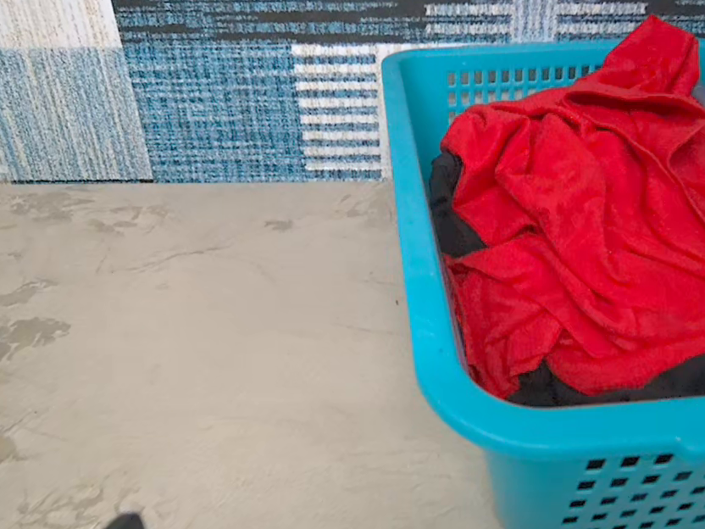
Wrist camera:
(1) Range to the red t-shirt at [595, 225]?
Solution: 24.8cm
(2) What distance is the spot at pixel [231, 19] from the camera at?
Solution: 46.8cm
(3) Report the depth value at the spot at pixel [533, 251].
Solution: 26.7cm
(4) camera to the spot at pixel [243, 508] longer than camera to the spot at pixel [156, 253]? (yes/no)
Solution: No
(5) Determine whether the spot at pixel [487, 522] is positioned at a distance of less than 10cm from the camera. (yes/no)
Solution: No
(6) At what distance from the camera does the spot at pixel [124, 100] appear?
Solution: 51.8cm
(7) What depth does the camera see the spot at pixel [431, 446] at?
Solution: 26.8cm
